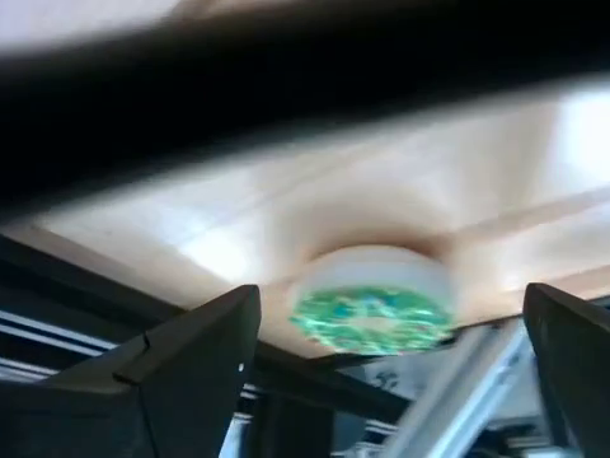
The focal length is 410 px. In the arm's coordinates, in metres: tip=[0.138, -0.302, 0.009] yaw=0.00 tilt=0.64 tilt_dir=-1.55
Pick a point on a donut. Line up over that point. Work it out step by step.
Donut: at (369, 305)
Going straight down, the gripper lands at: (394, 272)
Gap right in the picture ≈ -0.007 m
Gap up in the picture ≈ -0.013 m
Picture right, in the arm's axes = (cos(yaw), sin(yaw)) = (cos(0.00), sin(0.00)) = (1.000, 0.000)
Picture up, in the arm's axes = (-sin(yaw), cos(yaw)) = (0.000, 1.000)
Move = gap right * picture right + gap up * picture up = -0.007 * (1.000, 0.000) + (-0.013) * (0.000, 1.000) = (-0.007, -0.013) m
New position = tip + move = (0.138, -0.302) + (-0.007, -0.013) = (0.131, -0.315) m
Length of the move = sqrt((-0.007)^2 + (-0.013)^2) = 0.015 m
Lined up to begin with (within 0.02 m)? 0.015 < 0.02, so yes
